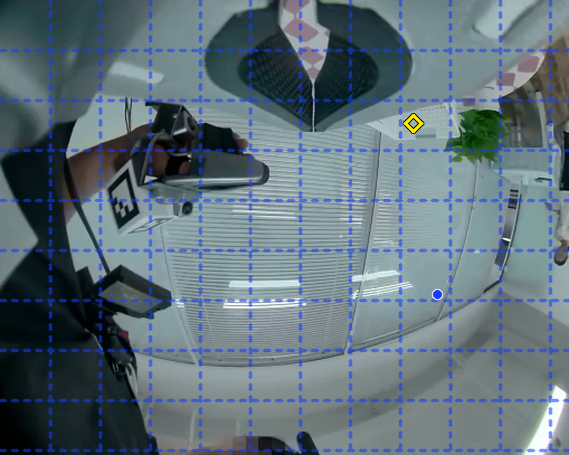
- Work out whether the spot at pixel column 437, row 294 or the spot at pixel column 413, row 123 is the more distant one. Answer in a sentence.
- Comparing the spot at pixel column 437, row 294 with the spot at pixel column 413, row 123, the object at greater depth is the spot at pixel column 437, row 294.
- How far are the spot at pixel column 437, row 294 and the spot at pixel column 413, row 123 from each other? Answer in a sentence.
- A string stretched from the spot at pixel column 437, row 294 to the spot at pixel column 413, row 123 would measure 1554 millimeters.
